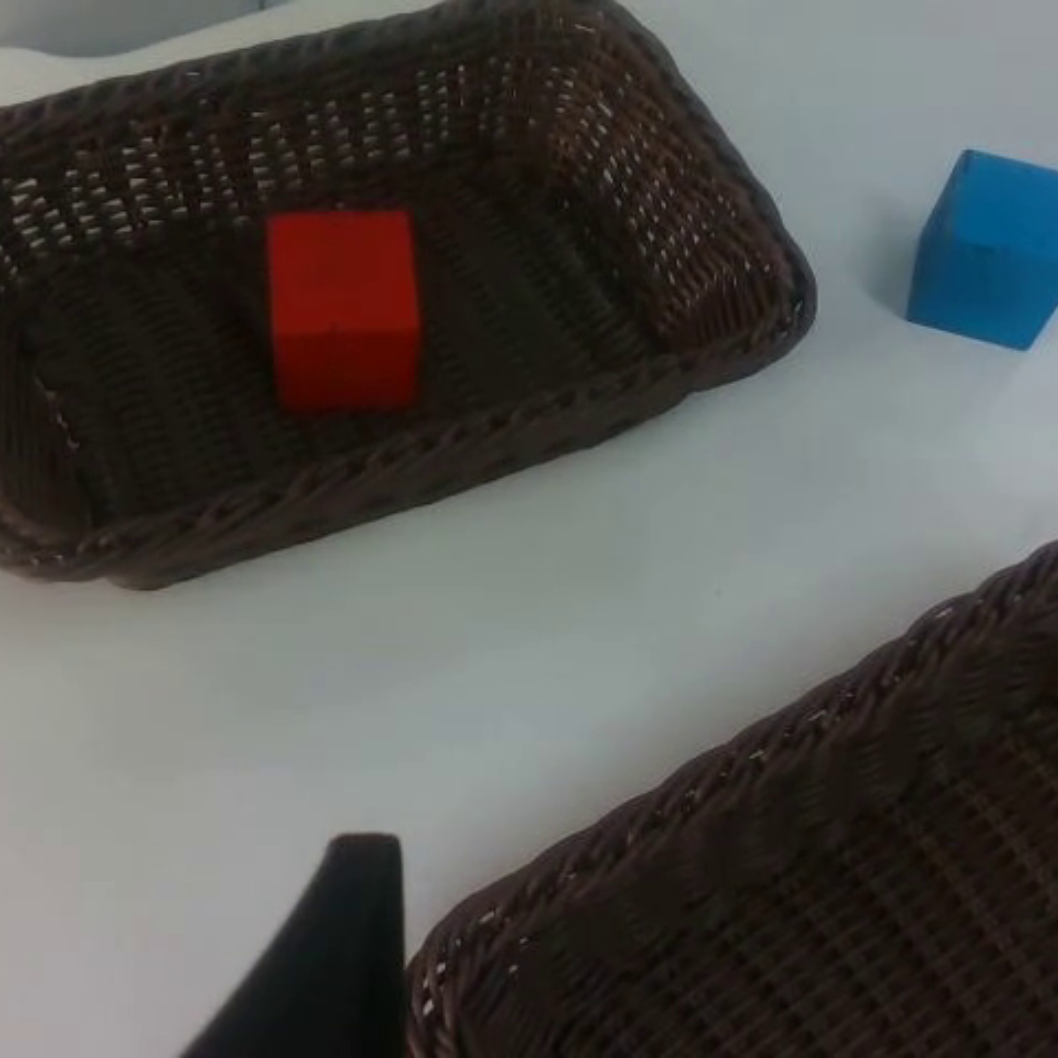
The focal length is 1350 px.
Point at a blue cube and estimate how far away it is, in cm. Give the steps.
Location: (1008, 230)
Endpoints: (979, 337), (1025, 164)
Apparent size = √((1025 − 979)² + (337 − 164)²) = 179 px
Actual size ≈ 6.6 cm
Distance from the camera = focal length × actual size / apparent size = 1350 × 6.6 / 179 = 49.8 cm
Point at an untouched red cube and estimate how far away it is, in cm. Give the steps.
Location: (347, 325)
Endpoints: (340, 213), (350, 409)
Apparent size = √((350 − 340)² + (409 − 213)²) = 196 px
Actual size ≈ 6.8 cm
Distance from the camera = focal length × actual size / apparent size = 1350 × 6.8 / 196 = 46.8 cm
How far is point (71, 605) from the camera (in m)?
0.47
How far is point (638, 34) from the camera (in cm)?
52.2
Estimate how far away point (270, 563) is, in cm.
47.8
